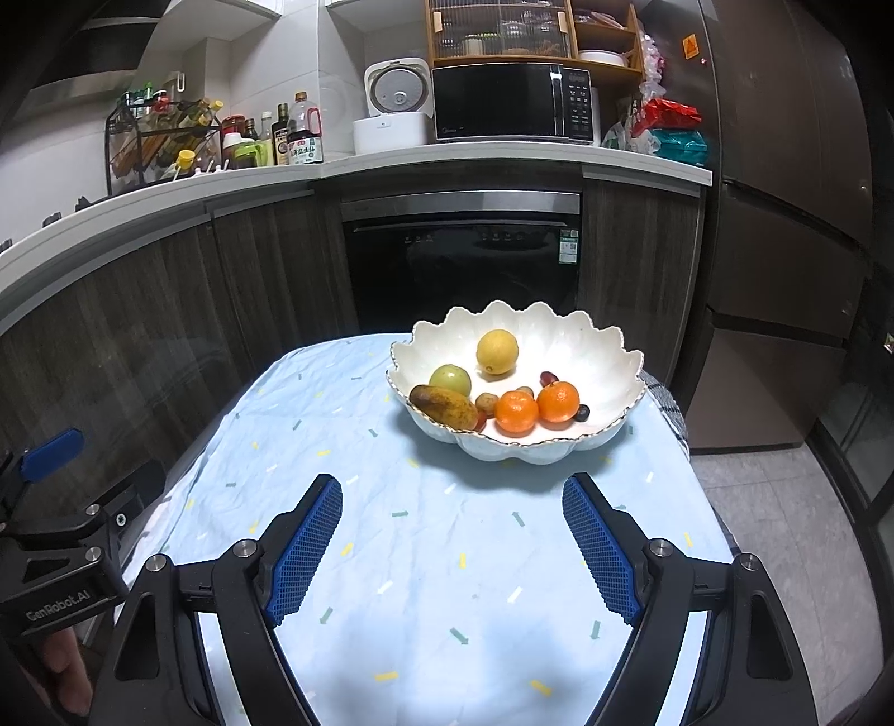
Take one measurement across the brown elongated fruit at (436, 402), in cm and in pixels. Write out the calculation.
True span ~ 6.8 cm
Opposite edges: (411, 392), (478, 419)
Span in pixels = sqrt((478 - 411)**2 + (419 - 392)**2) = 72 px
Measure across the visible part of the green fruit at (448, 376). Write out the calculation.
True span ~ 4.2 cm
Opposite edges: (434, 372), (471, 384)
Span in pixels = sqrt((471 - 434)**2 + (384 - 372)**2) = 39 px
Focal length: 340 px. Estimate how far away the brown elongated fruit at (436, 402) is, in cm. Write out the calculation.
Distance = focal length * true span / span in pixels = 340 * 6.8 / 72 = 32.1 cm
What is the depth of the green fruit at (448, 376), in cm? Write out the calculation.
Distance = focal length * true span / span in pixels = 340 * 4.2 / 39 = 36.6 cm
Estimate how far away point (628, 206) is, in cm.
65.1
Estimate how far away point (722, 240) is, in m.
0.572
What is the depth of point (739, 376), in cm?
69.8
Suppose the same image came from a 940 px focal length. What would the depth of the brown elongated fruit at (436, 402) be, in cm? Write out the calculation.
Distance = focal length * true span / span in pixels = 940 * 6.8 / 72 = 88.8 cm
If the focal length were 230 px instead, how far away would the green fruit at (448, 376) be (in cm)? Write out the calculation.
Distance = focal length * true span / span in pixels = 230 * 4.2 / 39 = 24.8 cm
